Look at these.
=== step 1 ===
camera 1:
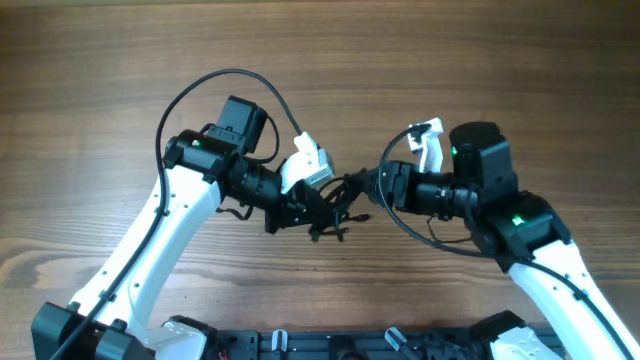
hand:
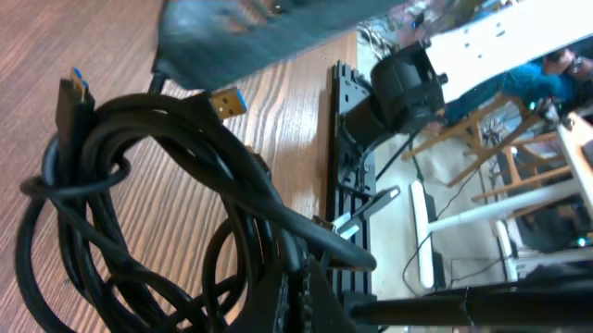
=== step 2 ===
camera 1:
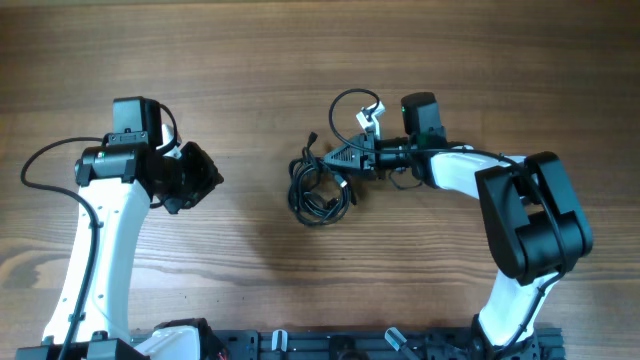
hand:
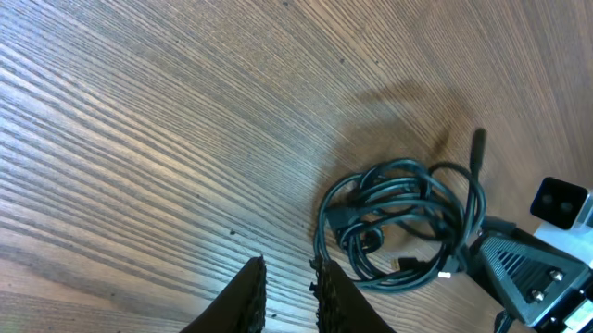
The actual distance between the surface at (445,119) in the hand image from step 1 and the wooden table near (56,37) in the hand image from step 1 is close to 69.2 in.
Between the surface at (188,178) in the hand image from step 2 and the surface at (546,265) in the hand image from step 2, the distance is 10.8 in.
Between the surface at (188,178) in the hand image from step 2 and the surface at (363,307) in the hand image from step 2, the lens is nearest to the surface at (363,307) in the hand image from step 2.
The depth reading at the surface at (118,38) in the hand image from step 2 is 6.6 in.
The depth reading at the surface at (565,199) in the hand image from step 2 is 10.5 in.
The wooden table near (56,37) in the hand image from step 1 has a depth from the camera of 11.8 in.
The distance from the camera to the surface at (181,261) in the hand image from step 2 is 9.6 in.
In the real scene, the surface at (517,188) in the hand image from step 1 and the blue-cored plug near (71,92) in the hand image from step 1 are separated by 97.9 in, point to point.
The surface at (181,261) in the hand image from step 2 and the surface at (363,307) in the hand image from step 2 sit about 8.5 in from each other.
